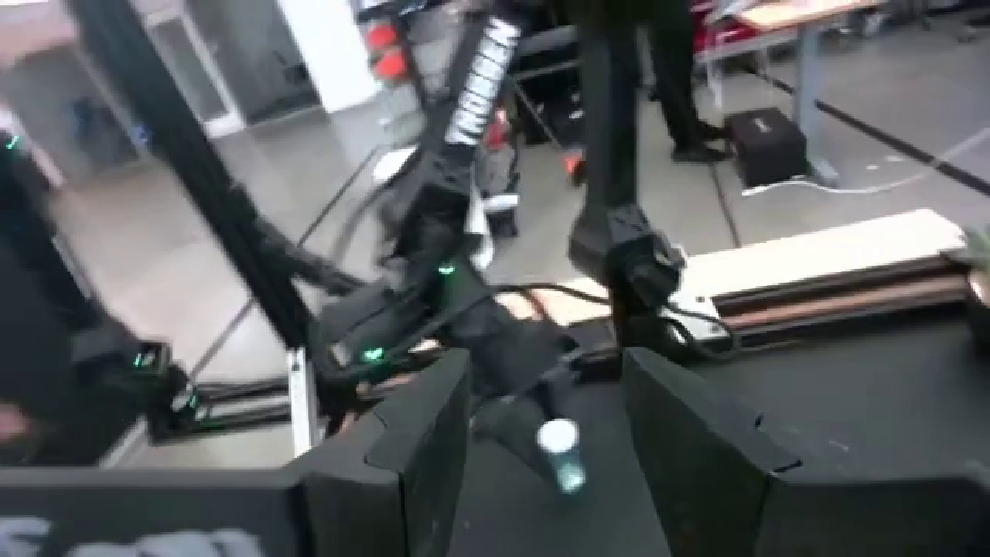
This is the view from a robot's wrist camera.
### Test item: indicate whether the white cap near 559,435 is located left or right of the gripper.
right

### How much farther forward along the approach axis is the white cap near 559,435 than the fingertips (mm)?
217 millimetres

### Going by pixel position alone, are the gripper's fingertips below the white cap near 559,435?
no

